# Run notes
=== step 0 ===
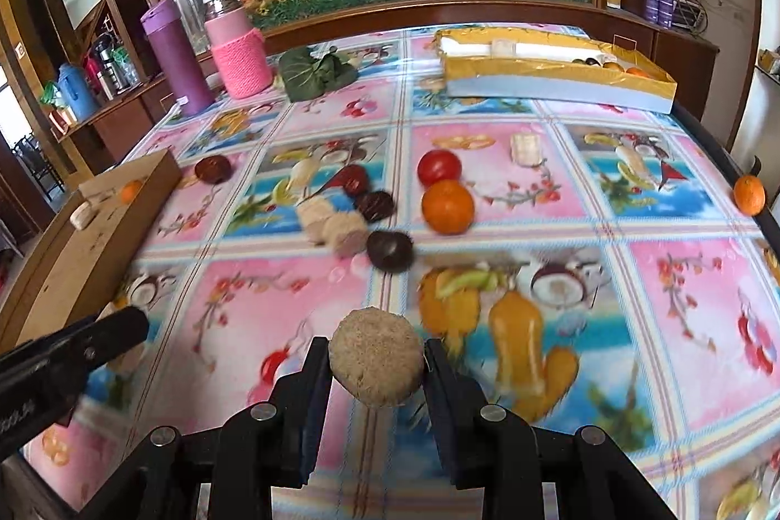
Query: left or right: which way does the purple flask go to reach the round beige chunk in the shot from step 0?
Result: Right.
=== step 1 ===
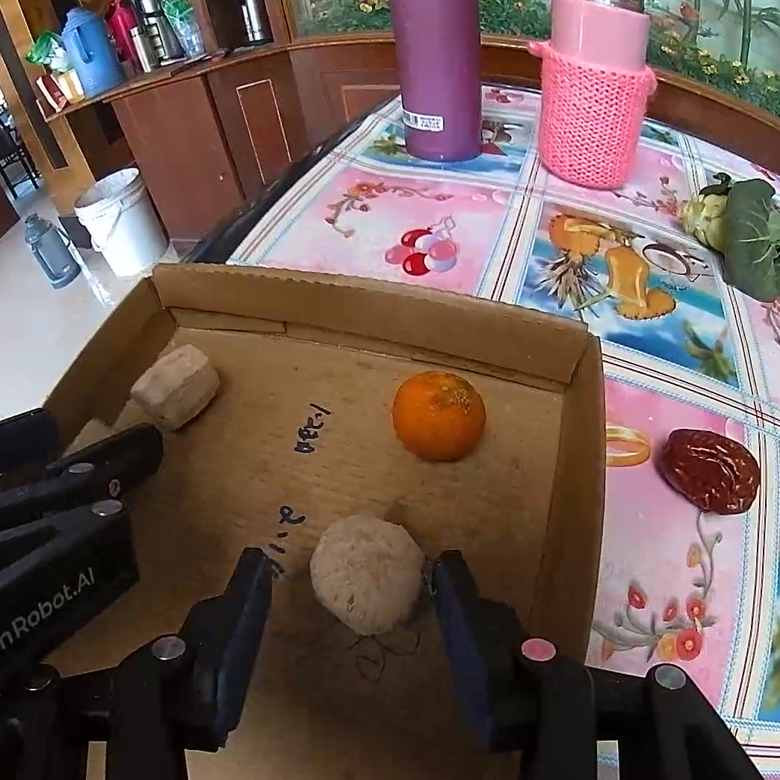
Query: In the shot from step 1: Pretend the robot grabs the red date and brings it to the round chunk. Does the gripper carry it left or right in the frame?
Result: Left.
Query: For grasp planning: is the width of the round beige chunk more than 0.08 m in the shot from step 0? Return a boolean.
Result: False
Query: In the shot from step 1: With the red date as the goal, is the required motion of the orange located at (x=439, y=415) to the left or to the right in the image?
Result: Right.
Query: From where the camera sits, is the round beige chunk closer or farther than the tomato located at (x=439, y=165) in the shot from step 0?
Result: Closer.
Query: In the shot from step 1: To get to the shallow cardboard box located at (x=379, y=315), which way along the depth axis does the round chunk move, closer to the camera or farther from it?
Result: Farther.
